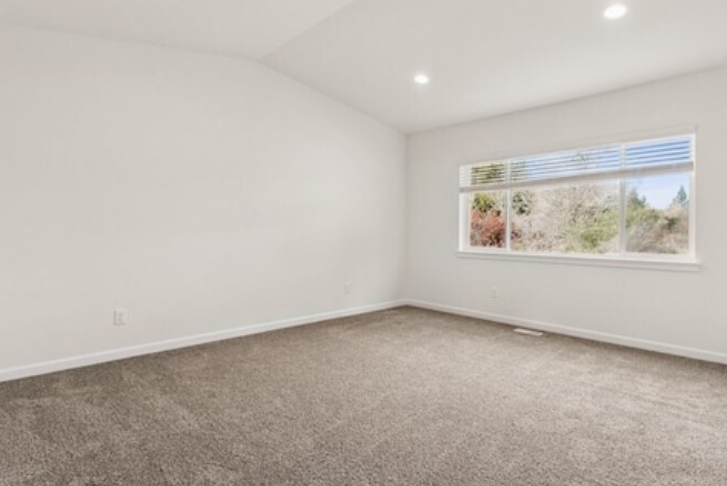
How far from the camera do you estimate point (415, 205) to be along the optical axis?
20.3 ft

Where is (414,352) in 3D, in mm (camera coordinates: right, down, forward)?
(453, 964, 4078)

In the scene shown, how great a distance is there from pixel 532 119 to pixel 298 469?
4.20 m

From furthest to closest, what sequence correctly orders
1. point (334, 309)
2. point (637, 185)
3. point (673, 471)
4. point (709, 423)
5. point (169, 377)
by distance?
point (334, 309), point (637, 185), point (169, 377), point (709, 423), point (673, 471)

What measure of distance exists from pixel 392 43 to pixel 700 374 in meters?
3.58

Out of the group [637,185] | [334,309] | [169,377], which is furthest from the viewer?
[334,309]

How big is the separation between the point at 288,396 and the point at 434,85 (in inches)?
129

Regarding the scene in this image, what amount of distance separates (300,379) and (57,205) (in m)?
2.30

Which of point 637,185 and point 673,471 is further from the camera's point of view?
point 637,185

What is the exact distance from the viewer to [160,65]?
408 centimetres

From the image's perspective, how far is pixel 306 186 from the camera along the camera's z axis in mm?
5153

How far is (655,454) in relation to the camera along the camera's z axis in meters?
2.24

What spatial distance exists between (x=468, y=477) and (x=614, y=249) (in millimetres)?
3195

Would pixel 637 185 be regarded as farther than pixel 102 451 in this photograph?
Yes

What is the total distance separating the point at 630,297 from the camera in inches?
164

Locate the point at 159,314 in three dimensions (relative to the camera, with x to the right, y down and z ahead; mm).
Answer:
(-1804, 628, 4177)

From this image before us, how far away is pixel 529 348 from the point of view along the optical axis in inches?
164

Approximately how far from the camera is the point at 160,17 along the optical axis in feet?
11.4

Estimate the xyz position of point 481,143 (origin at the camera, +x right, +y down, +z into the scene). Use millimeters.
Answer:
(1411, -1182, 5389)

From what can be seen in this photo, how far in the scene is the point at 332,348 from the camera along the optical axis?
4.23m

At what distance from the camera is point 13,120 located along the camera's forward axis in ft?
11.3

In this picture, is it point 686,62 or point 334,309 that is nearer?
point 686,62

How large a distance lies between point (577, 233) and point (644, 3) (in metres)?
2.32
